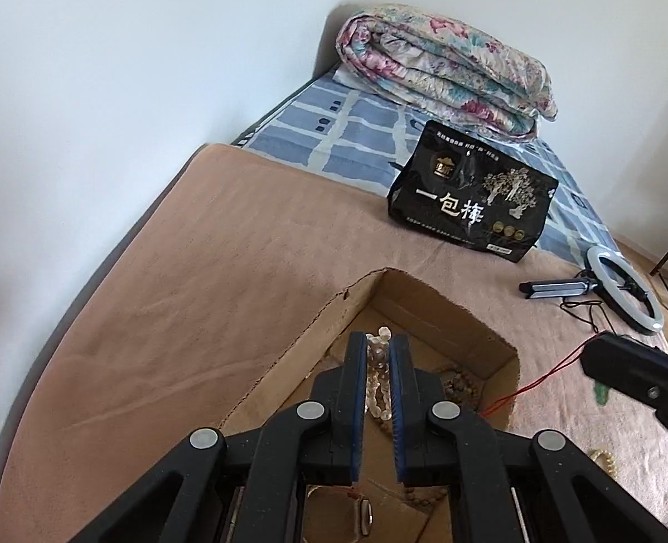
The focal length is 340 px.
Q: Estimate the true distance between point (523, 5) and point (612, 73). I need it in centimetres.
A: About 55.6 centimetres, straight-line.
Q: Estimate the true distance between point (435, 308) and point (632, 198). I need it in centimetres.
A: About 198.8 centimetres, straight-line.
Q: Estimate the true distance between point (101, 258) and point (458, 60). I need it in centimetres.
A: About 100.9 centimetres, straight-line.
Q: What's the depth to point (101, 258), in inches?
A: That's 12.4 inches.
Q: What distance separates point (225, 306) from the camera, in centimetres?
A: I'd estimate 32.1 centimetres.
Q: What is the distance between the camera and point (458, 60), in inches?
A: Roughly 32.7 inches.
